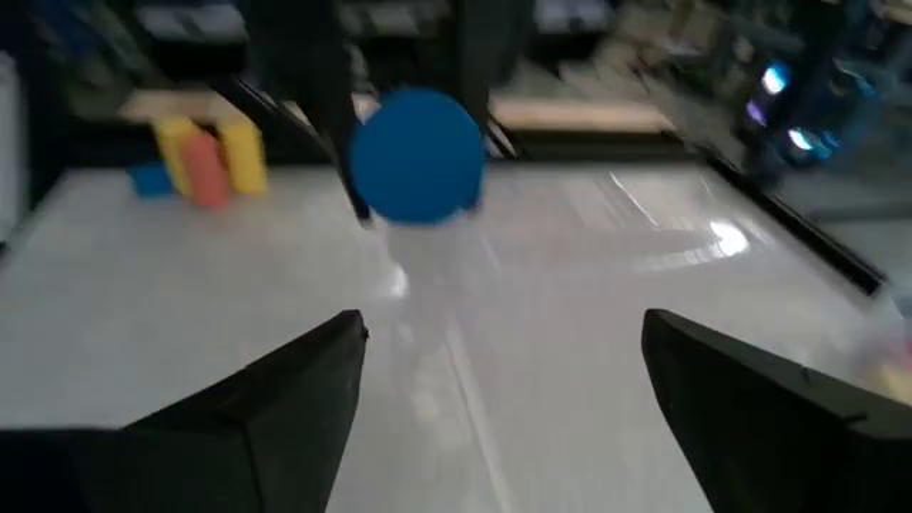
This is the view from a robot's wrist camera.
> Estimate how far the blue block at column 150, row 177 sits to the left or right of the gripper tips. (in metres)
Left 0.281 m.
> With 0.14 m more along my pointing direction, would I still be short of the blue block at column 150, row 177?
Yes.
